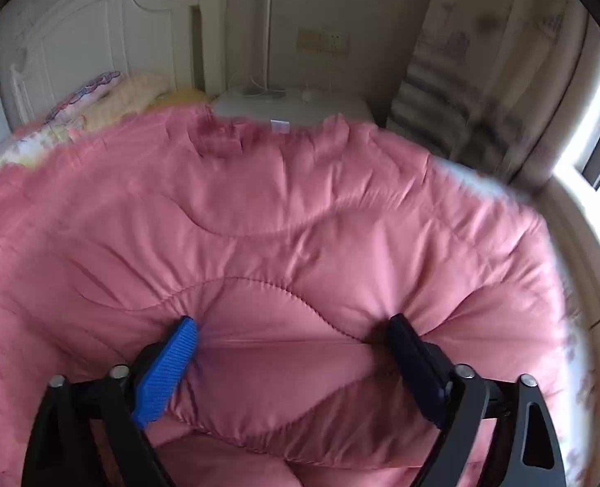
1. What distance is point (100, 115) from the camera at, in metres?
0.530
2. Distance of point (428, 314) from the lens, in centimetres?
11.6
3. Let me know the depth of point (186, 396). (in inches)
3.3
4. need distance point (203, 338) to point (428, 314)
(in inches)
4.4
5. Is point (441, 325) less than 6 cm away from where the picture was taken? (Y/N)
N
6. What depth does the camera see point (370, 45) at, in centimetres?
66.5
